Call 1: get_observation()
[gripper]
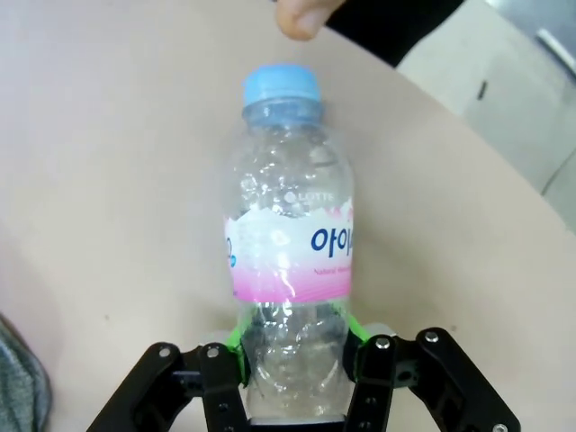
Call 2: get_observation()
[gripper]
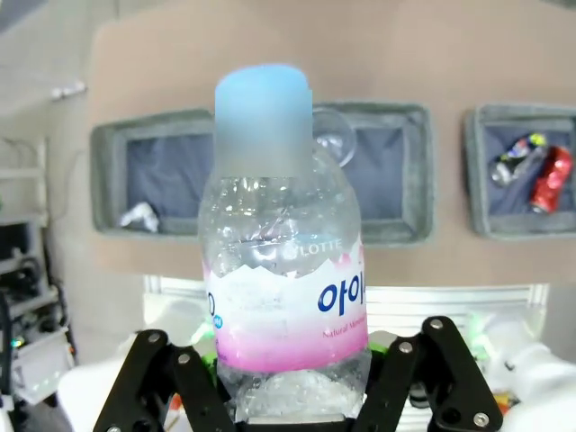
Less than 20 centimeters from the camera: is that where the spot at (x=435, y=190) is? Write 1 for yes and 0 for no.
0
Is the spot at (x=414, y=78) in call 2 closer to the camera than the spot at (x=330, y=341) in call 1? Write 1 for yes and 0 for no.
0
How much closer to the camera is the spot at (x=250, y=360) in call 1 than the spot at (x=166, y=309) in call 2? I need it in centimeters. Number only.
67.4
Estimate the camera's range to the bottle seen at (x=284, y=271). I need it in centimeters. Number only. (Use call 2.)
9.8
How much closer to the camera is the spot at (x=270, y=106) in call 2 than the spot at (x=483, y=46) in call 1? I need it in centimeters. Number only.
86.9
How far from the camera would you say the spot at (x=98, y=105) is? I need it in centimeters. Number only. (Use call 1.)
17.0
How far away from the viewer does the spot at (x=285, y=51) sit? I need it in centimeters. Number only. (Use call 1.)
16.3
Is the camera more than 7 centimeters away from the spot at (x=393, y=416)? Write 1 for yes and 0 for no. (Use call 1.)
1
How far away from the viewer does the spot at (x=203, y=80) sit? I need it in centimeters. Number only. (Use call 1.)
16.6
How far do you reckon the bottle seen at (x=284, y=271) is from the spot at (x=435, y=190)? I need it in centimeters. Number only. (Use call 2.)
43.5
